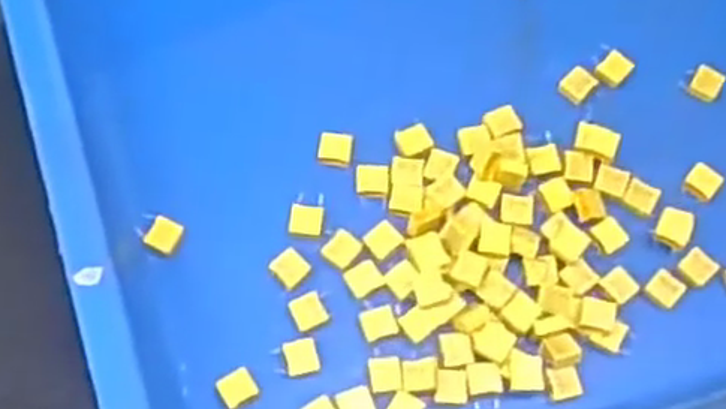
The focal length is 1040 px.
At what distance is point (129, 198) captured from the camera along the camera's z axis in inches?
16.42

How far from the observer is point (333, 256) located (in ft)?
1.354

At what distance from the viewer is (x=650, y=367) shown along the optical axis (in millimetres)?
399

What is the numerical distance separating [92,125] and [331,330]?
13.1 cm

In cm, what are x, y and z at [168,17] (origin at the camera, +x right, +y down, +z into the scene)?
(-8.5, -8.2, 45.5)

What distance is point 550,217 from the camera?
0.425 m

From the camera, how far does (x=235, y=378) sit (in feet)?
1.284

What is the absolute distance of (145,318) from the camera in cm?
40.3

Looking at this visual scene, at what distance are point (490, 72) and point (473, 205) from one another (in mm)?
67

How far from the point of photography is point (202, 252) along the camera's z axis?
414 millimetres

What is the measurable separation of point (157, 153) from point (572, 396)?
193 millimetres

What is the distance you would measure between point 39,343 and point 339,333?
0.386 feet

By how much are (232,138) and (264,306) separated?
0.245 ft

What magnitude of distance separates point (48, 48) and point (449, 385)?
207mm

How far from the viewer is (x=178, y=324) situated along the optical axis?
403mm

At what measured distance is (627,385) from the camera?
397 millimetres

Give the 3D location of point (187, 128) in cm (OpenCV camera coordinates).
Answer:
(-7.3, -3.2, 43.4)

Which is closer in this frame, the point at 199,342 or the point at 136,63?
the point at 199,342

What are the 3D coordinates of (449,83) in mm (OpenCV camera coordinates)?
(37, -52, 450)
